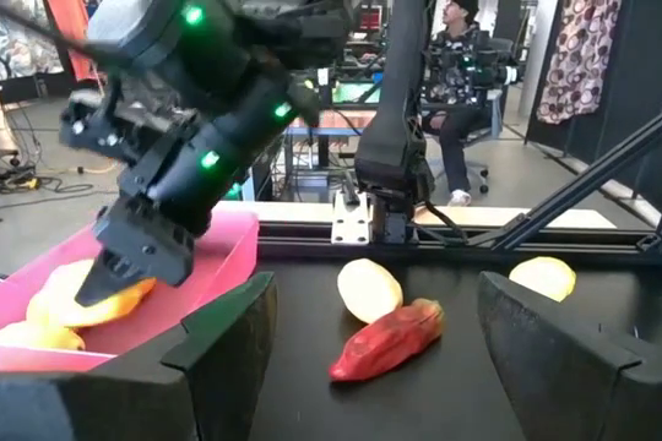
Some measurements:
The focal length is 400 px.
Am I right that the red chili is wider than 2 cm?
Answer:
yes
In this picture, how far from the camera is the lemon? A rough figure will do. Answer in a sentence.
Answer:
Seen from the camera, the lemon lies at a depth of 39 cm.
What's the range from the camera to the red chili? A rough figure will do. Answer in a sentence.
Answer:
Measured from the camera, the red chili is 34 cm away.
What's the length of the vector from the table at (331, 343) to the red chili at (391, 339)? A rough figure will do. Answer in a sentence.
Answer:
The red chili lies at a distance from the table of about 6 cm.
